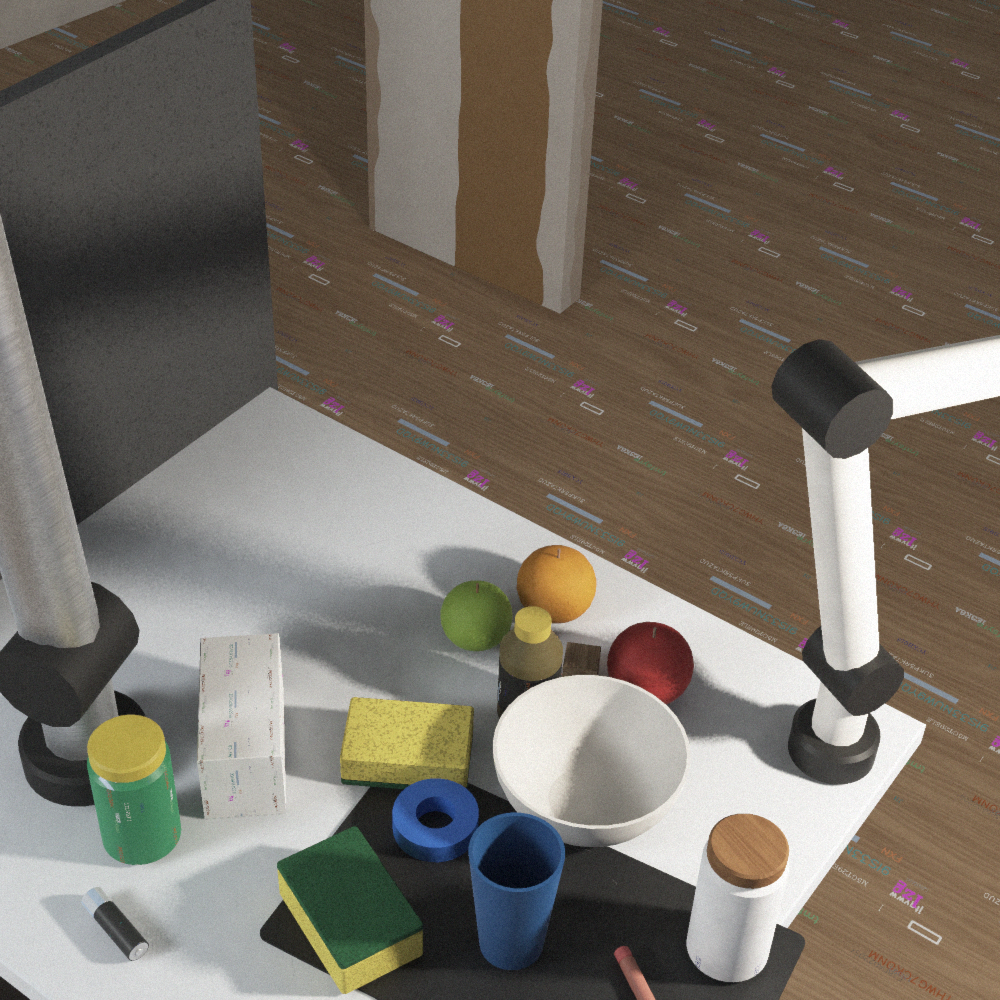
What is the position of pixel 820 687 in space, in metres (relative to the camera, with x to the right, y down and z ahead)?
(0.263, 0.154, 1.394)

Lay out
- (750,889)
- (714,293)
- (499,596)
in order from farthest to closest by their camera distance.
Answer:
1. (714,293)
2. (499,596)
3. (750,889)

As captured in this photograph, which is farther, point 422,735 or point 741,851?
point 422,735

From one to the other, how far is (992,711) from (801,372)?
58.02 inches

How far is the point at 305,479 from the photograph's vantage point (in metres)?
1.689

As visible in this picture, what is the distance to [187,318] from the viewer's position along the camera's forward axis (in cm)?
163.5

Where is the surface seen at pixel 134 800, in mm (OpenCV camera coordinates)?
(-275, 226, 1281)

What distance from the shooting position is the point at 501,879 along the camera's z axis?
1.282m

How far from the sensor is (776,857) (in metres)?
1.200

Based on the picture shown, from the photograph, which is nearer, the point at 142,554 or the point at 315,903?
the point at 315,903

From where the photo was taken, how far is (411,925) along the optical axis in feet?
4.128

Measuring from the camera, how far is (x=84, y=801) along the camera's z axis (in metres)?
1.373

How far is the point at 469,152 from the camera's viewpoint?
3068 millimetres

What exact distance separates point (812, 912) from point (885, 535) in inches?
29.51

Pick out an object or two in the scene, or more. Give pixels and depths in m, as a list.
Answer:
- box (241,726): 1.355 m
- bowl (591,758): 1.424 m

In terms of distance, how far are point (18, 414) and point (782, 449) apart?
75.25 inches

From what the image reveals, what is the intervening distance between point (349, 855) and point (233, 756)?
121mm

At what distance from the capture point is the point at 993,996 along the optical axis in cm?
210.7
